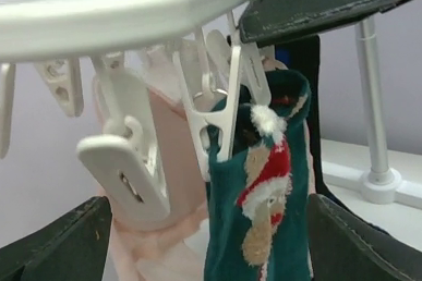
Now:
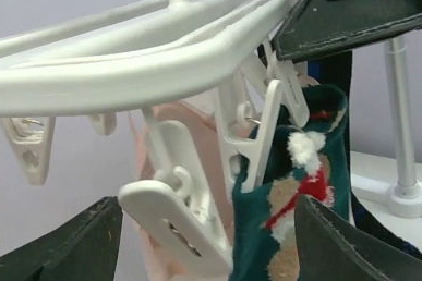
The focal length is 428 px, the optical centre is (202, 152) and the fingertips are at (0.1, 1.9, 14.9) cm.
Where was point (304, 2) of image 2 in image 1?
out of view
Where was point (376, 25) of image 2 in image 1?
[338, 6]
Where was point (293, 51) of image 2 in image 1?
[257, 34]
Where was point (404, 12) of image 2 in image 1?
out of view
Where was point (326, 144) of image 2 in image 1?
[287, 130]
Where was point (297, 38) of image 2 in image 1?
[260, 20]
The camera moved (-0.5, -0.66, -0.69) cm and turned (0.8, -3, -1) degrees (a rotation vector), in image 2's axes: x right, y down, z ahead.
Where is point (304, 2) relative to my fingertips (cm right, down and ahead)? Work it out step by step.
In image 1: out of view, so can't triangulate
Estimated depth ≈ 21.1 cm
Right of the camera = (x − centre x) × depth ÷ focal length = (304 − 202) × 21.1 ÷ 428 = 5.0 cm
Down from the camera = (y − centre y) × depth ÷ focal length = (2 − 152) × 21.1 ÷ 428 = -7.4 cm
From the fingertips = (right, down, depth) − fingertips = (5.0, -7.4, 21.1) − (0.1, 1.9, 14.9) = (4.9, -9.3, 6.2) cm
Between the fingers? no
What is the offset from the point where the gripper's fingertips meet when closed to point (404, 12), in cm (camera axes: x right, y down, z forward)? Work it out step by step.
In image 1: out of view, so can't triangulate
Estimated depth ≈ 20.6 cm
Right of the camera = (x − centre x) × depth ÷ focal length = (404 − 202) × 20.6 ÷ 428 = 9.7 cm
Down from the camera = (y − centre y) × depth ÷ focal length = (12 − 152) × 20.6 ÷ 428 = -6.7 cm
From the fingertips = (right, down, depth) − fingertips = (9.7, -6.7, 20.6) − (0.1, 1.9, 14.9) = (9.6, -8.6, 5.7) cm
Between the fingers? no
